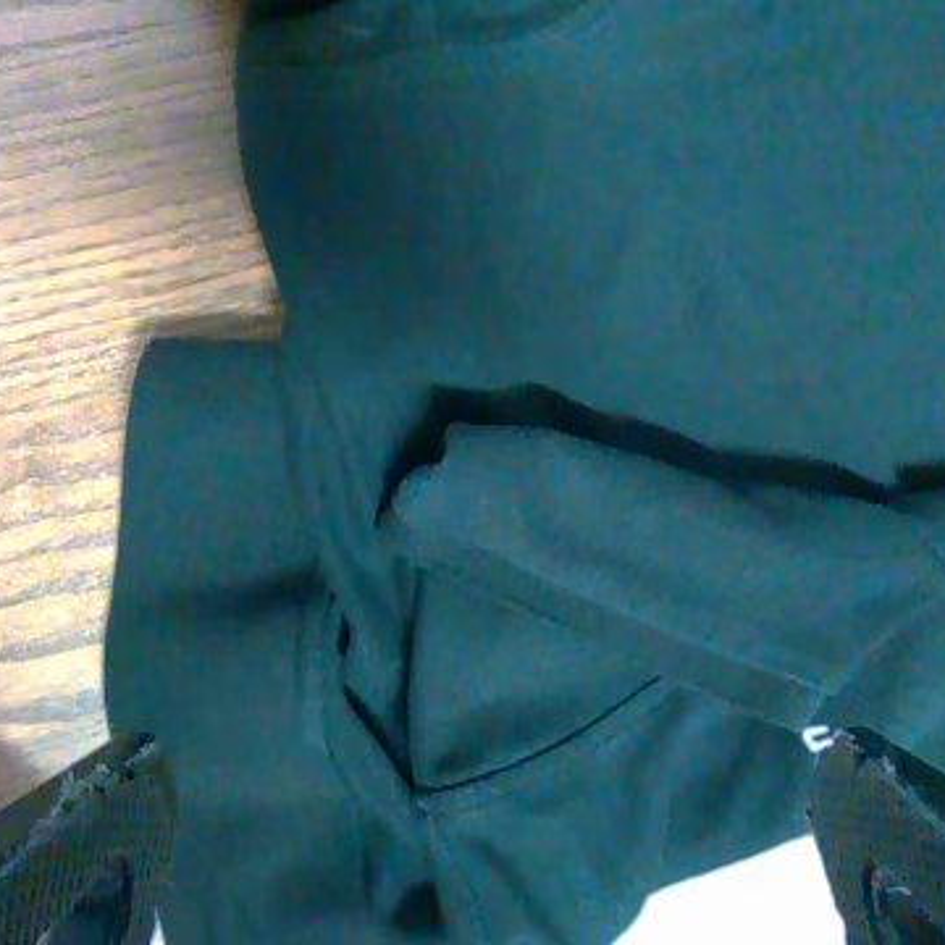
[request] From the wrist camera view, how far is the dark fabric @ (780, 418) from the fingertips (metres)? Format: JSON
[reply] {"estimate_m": 0.220}
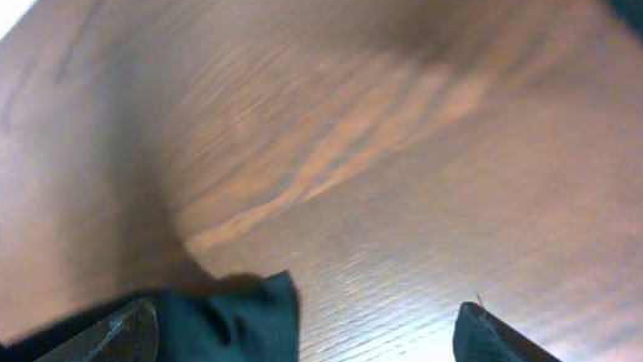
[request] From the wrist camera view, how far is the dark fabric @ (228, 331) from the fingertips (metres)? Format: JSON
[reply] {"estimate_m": 0.241}
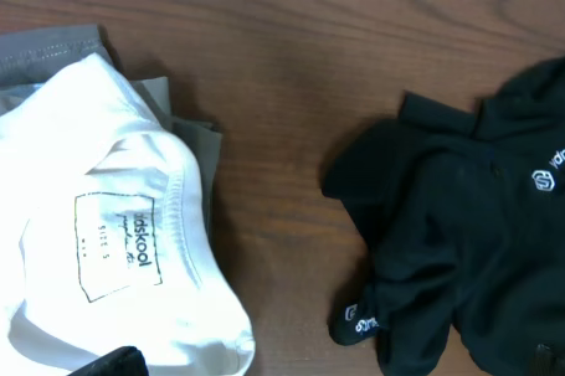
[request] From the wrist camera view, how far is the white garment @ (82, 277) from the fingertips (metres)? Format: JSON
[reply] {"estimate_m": 0.173}
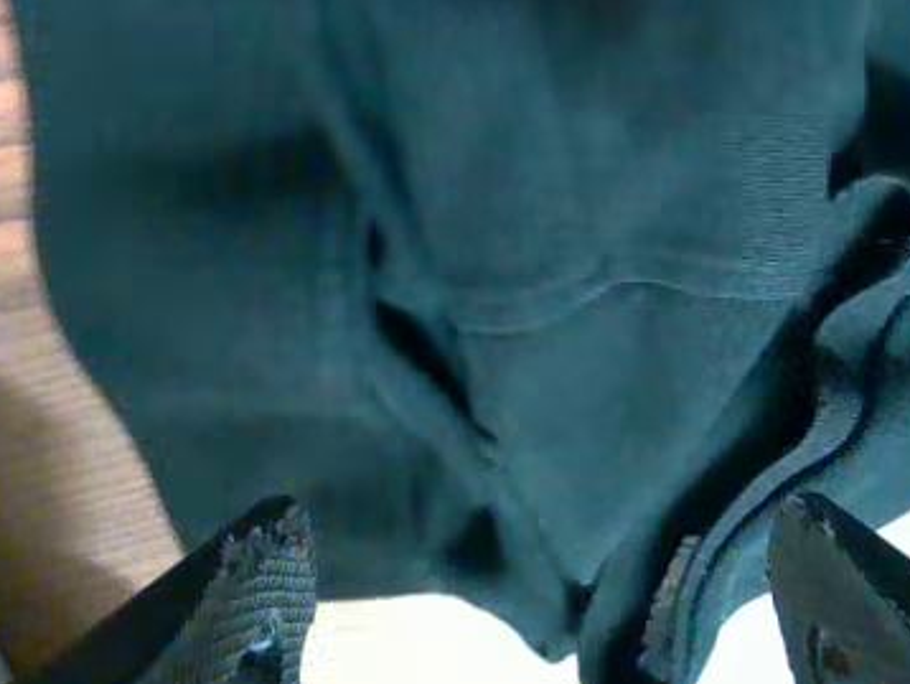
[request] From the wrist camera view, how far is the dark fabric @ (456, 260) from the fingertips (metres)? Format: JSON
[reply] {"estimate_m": 0.083}
